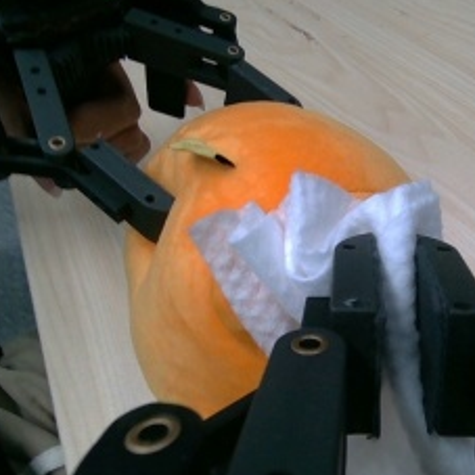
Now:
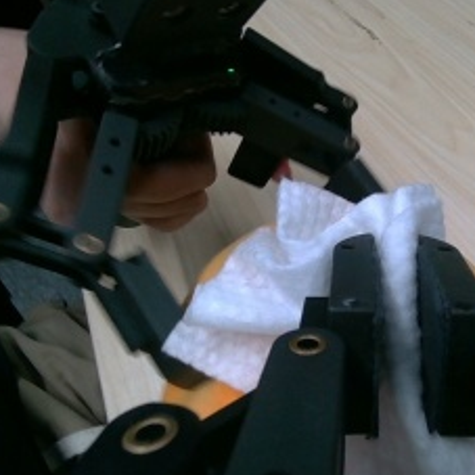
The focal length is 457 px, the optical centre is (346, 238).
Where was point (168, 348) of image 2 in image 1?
moved
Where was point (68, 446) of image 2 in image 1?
[40, 465]
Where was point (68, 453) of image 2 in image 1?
[40, 471]
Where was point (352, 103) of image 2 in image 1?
moved
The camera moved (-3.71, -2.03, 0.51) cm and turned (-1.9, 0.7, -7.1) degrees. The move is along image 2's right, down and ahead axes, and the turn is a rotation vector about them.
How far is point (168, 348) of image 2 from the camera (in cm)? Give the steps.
Match in image 1: it moved, so can't triangulate
Estimated depth ≈ 11.8 cm
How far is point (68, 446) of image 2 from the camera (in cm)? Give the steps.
Match in image 1: (40, 465)
Lens distortion: small
Corrected for the turn = (40, 465) rotated by (1.9, -0.7, 7.1) degrees = (12, 409)
Disparity in x = 12 − 68 = -56 px
Pixels from centre = 12 − 346 = -334 px
Depth = (focal length × move right − pixels from centre × move ahead) ÷ disparity = (457 × (-3.71) − (-334) × 0.51) ÷ (-56) = (-1695.47 − (-170.34)) ÷ (-56) = -1525.13 ÷ (-56) = 27.2 cm
